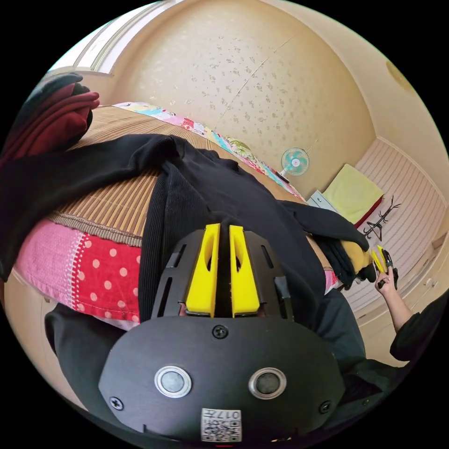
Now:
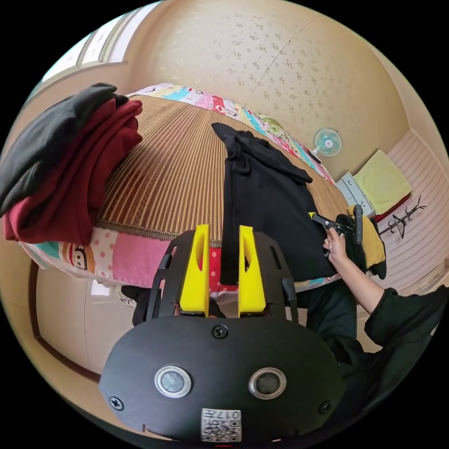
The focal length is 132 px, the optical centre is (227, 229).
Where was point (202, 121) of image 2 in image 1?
[163, 131]
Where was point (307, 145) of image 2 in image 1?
[274, 167]
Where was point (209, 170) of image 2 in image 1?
hidden
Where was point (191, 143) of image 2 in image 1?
hidden
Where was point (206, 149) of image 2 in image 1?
hidden
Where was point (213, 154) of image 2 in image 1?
hidden
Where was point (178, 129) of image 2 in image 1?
[133, 132]
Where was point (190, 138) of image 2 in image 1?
hidden
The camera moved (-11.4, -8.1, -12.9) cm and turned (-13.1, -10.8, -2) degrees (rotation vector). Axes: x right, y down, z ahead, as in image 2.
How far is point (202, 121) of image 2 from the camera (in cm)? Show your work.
In image 1: (163, 131)
Lens distortion: too large to triangulate
Estimated depth ~ 67.0 cm
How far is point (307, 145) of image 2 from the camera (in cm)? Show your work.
In image 1: (274, 167)
Lens distortion: too large to triangulate
Estimated depth ~ 204.7 cm
